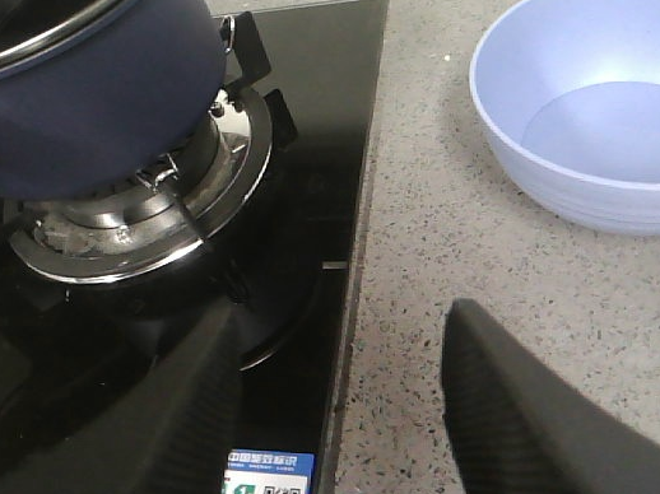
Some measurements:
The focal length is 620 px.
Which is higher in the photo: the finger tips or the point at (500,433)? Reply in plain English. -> In the photo, the finger tips appear higher than the point at (500,433).
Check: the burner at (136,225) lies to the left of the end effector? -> Yes
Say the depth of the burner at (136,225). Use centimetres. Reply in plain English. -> 36.5cm from the camera.
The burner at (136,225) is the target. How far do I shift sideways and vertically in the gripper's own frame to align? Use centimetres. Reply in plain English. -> Shift 11.8cm to the left and 8.2cm down.
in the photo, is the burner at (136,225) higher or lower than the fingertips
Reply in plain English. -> The burner at (136,225) is higher in the photo.
